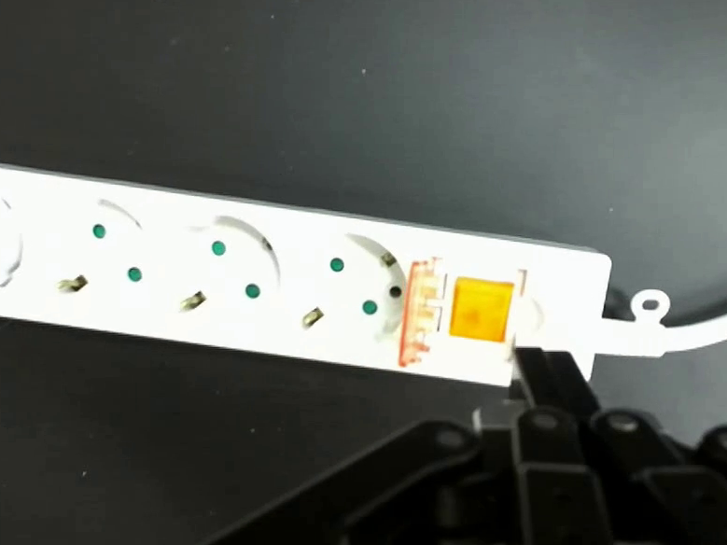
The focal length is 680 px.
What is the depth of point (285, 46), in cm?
25.5
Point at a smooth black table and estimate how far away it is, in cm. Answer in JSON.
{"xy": [8, 482], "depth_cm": 28.2}
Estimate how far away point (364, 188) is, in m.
0.26
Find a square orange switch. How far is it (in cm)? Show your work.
Pixel: (482, 309)
Opposite edges: (476, 340), (484, 280)
Size in pixels = sqrt((484 - 476)^2 + (340 - 280)^2) = 61 px
Physical size: about 2.1 cm
Depth = focal length * physical size / size in pixels = 680 * 2.1 / 61 = 23.4 cm
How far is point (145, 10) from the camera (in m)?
0.25
